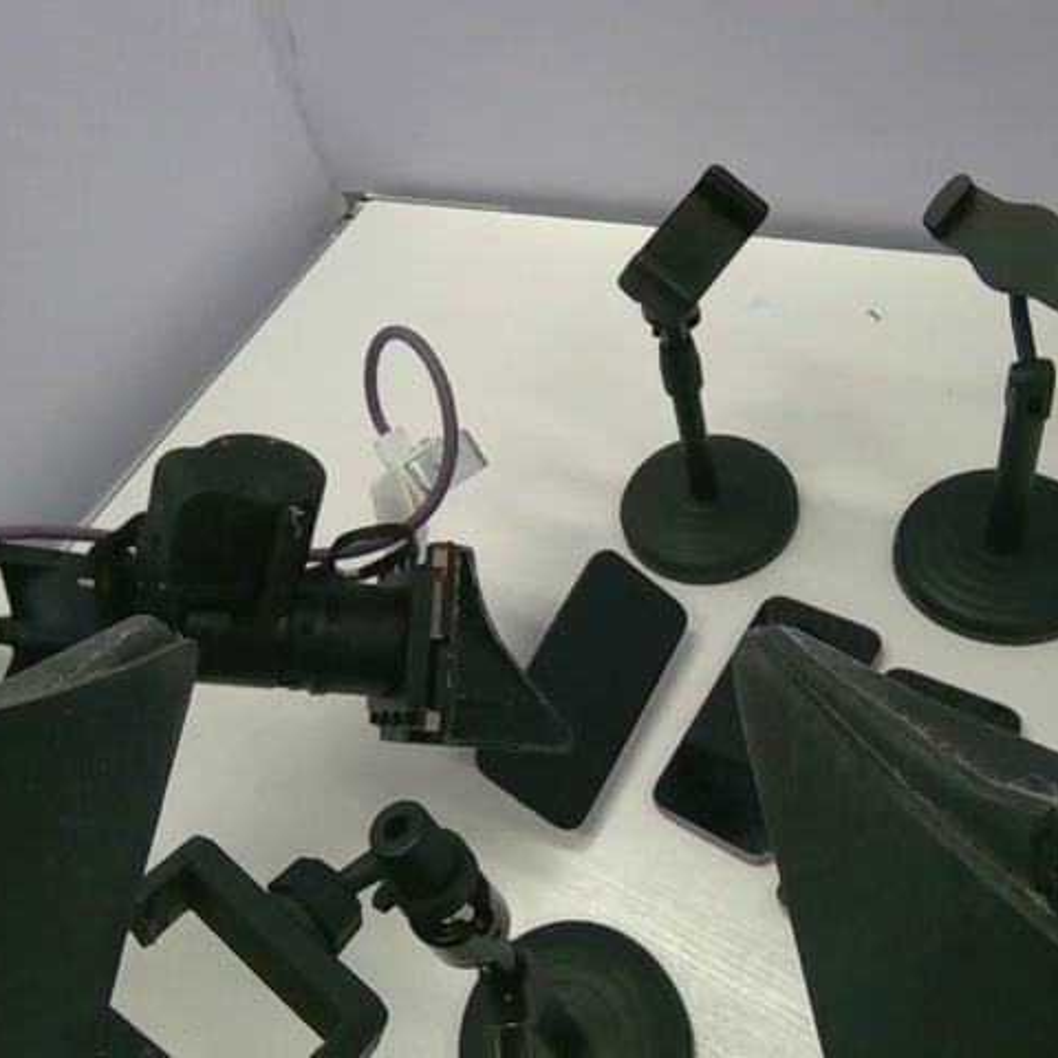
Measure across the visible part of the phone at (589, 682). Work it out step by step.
Physical size: about 14.8 cm
Edge pixels: (522, 802), (649, 578)
Apparent size = sqrt((649 - 522)^2 + (802 - 578)^2) = 257 px
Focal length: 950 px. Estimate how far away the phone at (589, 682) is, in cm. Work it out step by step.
Depth = focal length * physical size / apparent size = 950 * 14.8 / 257 = 54.7 cm
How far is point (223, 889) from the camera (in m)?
0.247
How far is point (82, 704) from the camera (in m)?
0.110
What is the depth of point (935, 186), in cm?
67.1
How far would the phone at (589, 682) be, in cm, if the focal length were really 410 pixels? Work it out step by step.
Depth = focal length * physical size / apparent size = 410 * 14.8 / 257 = 23.6 cm
